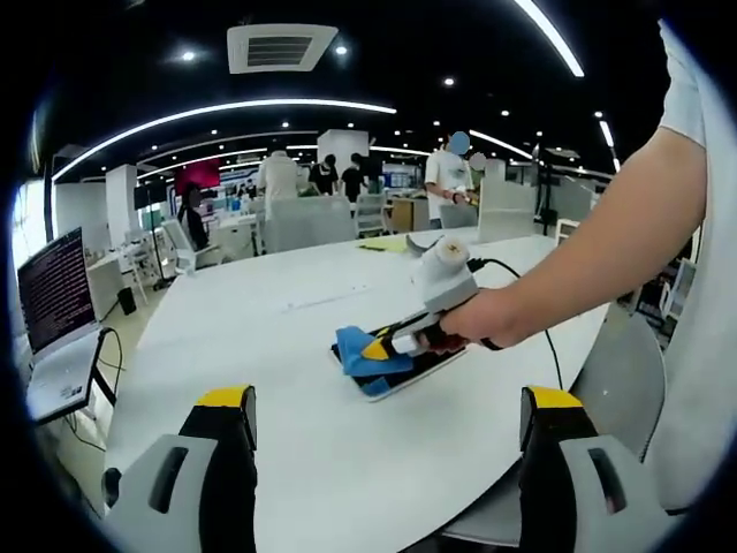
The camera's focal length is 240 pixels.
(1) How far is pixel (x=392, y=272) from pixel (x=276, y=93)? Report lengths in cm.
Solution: 429.0
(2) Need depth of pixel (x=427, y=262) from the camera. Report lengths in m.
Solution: 0.272
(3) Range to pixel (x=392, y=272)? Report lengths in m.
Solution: 0.863
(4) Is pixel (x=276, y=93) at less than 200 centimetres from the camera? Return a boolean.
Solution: False
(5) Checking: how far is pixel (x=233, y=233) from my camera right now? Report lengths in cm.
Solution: 230.8
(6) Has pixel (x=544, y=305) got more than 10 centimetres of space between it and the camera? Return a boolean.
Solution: True
